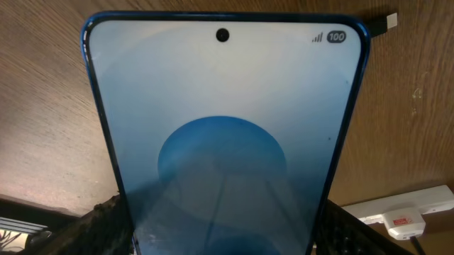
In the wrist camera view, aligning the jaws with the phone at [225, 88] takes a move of 0.00 m right and 0.05 m up.
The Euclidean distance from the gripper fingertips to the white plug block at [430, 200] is 0.42 m.
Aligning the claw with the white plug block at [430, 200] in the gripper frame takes 0.32 m right and 0.19 m down.
